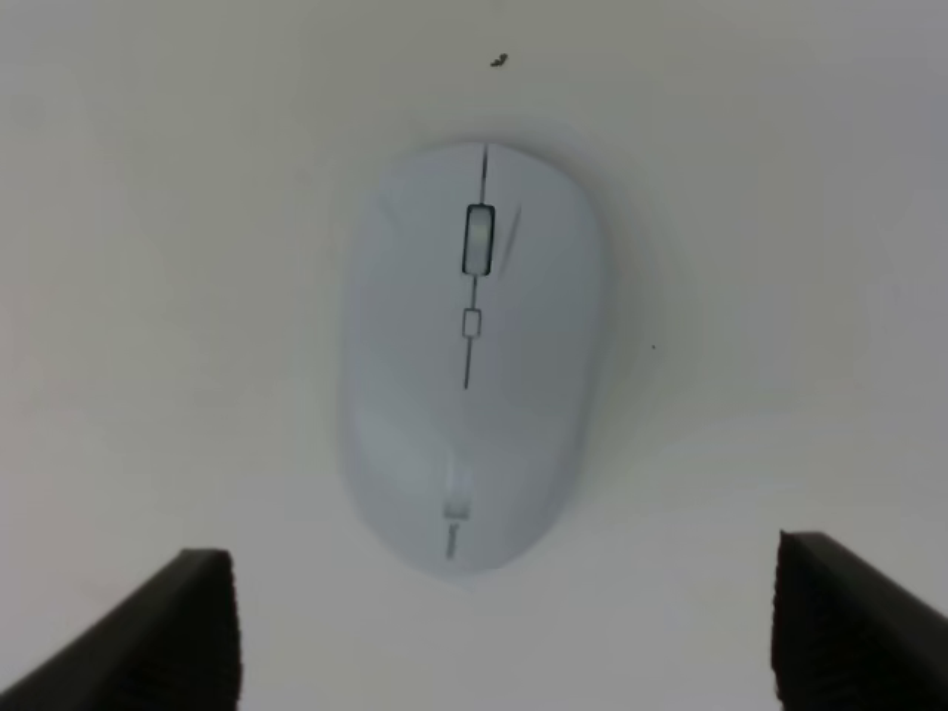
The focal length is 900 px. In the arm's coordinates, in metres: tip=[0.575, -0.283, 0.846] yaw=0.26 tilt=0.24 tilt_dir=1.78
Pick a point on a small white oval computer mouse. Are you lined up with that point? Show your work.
Small white oval computer mouse: at (471, 356)
Spot straight below the gripper: (467, 411)
Offset right in the picture ≈ 0.001 m
Offset up in the picture ≈ 0.013 m
Picture right, in the arm's axes = (cos(yaw), sin(yaw)) = (cos(0.26), sin(0.26)) = (0.966, 0.257)
Picture up, in the arm's axes = (-sin(yaw), cos(yaw)) = (-0.257, 0.966)
Move = offset right × picture right + offset up × picture up = 0.001 × (0.966, 0.257) + 0.013 × (-0.257, 0.966) = (-0.002, 0.013) m
Target = tip + move = (0.575, -0.283) + (-0.002, 0.013) = (0.573, -0.270) m
Distance to move = √((-0.002)² + 0.013²) = 0.013 m
Lined up (within 0.02 m)? 0.013 < 0.02, so yes
